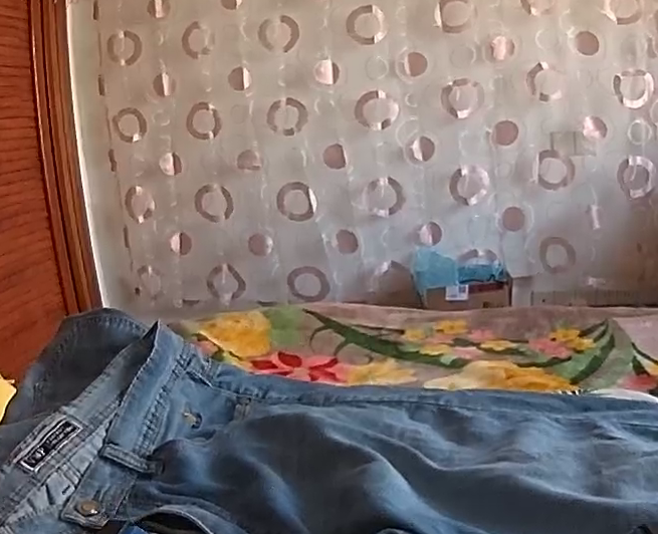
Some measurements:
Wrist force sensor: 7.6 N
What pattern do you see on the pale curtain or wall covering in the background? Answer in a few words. Shiny pinkish rings and dots
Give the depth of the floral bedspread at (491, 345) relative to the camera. roughly 1.10 m
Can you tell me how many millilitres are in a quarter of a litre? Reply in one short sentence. A quarter of a litre is 250 millilitres.
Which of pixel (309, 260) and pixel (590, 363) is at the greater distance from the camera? pixel (309, 260)
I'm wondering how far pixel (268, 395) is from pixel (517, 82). roughly 1.93 m
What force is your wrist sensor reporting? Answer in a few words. 7.6 N
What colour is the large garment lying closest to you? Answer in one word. Blue
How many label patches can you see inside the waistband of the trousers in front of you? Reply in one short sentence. I can see one label patch inside the waistband.
